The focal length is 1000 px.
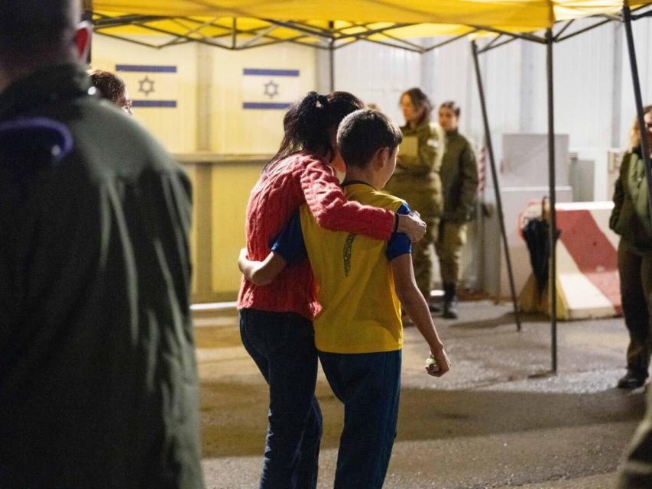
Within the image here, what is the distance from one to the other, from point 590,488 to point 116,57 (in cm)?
645

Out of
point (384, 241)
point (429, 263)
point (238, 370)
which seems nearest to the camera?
point (384, 241)

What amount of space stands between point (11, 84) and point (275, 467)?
1960 millimetres

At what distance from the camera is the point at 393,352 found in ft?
10.7

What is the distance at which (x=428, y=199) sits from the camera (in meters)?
9.19

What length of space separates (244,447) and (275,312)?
87.3 inches

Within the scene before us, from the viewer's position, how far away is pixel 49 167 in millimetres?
1692

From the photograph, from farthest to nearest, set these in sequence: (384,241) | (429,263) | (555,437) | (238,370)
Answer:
(429,263), (238,370), (555,437), (384,241)

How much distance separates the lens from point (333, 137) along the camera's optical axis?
11.5ft

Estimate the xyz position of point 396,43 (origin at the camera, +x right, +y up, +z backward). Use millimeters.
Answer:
(759, 2167, -10824)

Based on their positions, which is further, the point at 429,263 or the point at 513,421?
the point at 429,263

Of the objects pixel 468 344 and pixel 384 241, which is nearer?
pixel 384 241

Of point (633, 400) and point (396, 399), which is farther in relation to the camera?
point (633, 400)

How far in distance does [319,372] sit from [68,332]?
18.4 feet

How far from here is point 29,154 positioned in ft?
5.54

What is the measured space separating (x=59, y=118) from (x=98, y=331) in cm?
38

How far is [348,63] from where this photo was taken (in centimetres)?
1035

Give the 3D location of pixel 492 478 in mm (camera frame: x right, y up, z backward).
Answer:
(813, -1144, -4898)

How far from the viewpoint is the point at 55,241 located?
5.49ft

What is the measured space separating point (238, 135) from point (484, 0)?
4391 millimetres

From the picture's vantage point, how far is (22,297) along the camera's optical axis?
1.67m

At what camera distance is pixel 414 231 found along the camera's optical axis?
3.22 meters

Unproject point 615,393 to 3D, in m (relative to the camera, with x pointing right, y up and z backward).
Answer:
(1.90, -0.98, -6.60)
